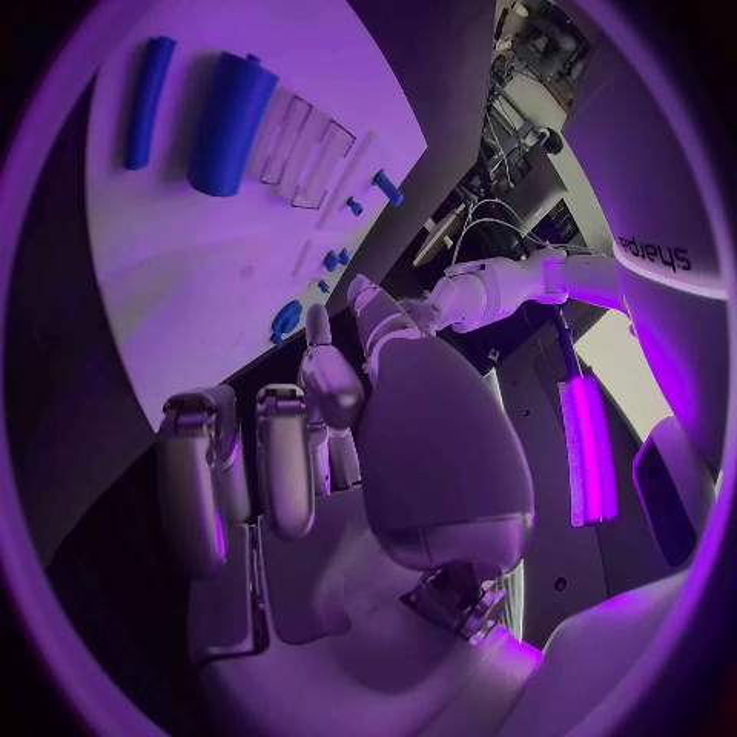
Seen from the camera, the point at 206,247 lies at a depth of 12.4 centimetres.
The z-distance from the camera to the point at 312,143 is 11.4 centimetres.
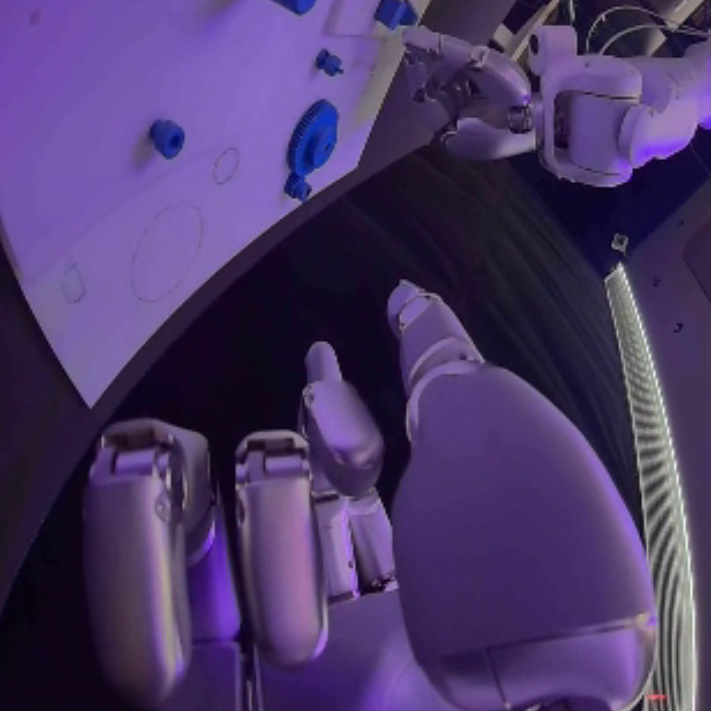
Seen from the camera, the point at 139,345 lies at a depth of 22.0 centimetres.
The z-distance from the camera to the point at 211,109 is 16.0 centimetres.
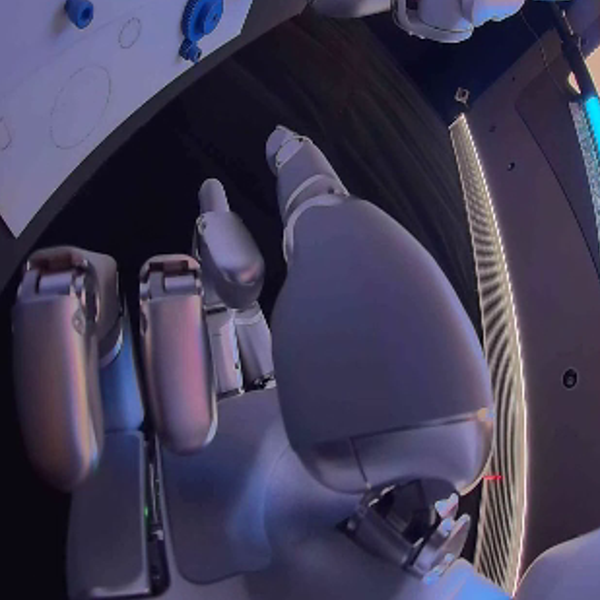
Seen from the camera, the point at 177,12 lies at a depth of 16.2 centimetres.
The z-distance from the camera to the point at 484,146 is 211.7 centimetres.
